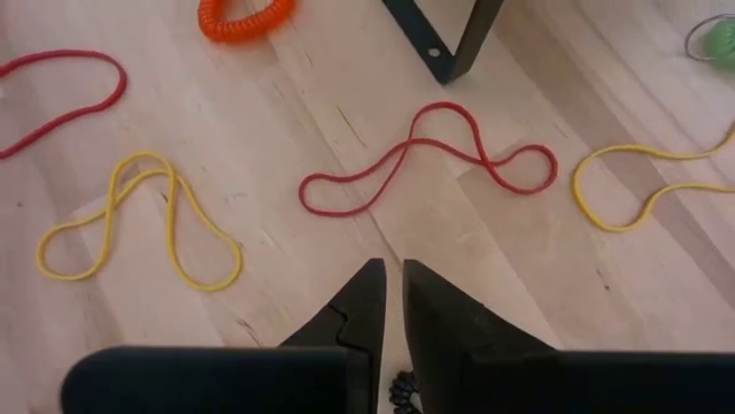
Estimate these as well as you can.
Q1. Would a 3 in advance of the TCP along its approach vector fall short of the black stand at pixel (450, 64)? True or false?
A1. true

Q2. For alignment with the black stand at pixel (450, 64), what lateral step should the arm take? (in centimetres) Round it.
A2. right by 3 cm

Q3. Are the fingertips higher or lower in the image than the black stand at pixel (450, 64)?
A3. lower

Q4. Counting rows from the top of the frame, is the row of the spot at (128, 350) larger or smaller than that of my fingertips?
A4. larger

